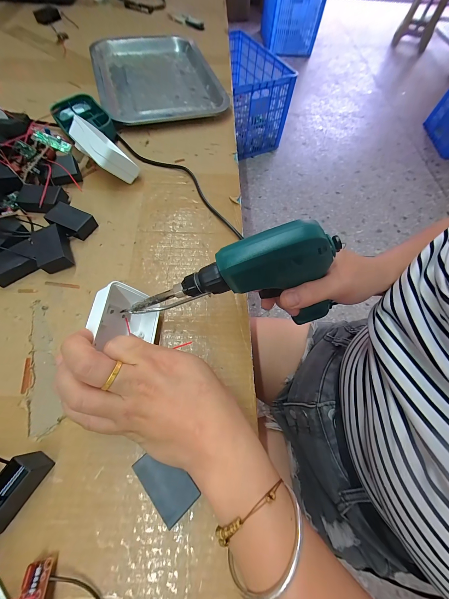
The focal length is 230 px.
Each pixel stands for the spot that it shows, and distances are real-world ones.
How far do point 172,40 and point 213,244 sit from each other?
22.15 inches

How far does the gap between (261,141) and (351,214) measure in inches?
31.75

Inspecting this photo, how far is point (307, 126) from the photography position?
197.2cm

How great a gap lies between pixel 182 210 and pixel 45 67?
480 millimetres

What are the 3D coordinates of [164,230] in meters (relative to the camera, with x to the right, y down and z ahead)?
(-0.075, -0.086, 0.293)

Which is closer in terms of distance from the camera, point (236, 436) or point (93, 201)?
point (236, 436)

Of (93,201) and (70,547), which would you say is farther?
(93,201)

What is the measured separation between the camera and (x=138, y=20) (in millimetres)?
666

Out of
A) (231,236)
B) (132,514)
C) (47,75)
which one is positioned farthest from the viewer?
(47,75)

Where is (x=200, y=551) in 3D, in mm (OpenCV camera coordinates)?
(-17, 178, 165)

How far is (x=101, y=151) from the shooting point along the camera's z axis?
0.906ft

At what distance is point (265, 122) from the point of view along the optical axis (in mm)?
1606

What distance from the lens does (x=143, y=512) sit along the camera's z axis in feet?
0.566

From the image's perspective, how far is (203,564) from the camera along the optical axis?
16.2 centimetres

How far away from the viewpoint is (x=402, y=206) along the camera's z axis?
5.163 feet

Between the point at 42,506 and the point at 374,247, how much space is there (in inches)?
63.43

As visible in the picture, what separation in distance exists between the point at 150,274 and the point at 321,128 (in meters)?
2.405

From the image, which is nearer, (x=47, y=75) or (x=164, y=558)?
(x=164, y=558)

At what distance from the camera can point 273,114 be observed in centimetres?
157.9

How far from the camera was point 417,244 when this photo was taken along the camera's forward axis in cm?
27.4

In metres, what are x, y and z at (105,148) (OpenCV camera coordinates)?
(-0.140, -0.177, 0.274)

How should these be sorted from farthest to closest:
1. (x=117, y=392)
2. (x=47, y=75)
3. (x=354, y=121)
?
(x=354, y=121) > (x=47, y=75) > (x=117, y=392)

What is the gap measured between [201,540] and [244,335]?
15.9cm
